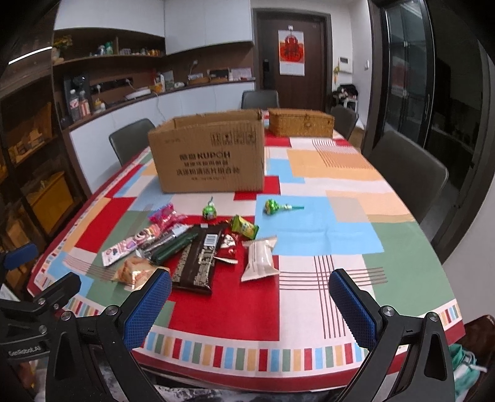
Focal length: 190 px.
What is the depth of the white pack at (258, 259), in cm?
25.8
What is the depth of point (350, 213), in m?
0.34
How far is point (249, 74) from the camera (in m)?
1.85
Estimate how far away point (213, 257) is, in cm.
25.8
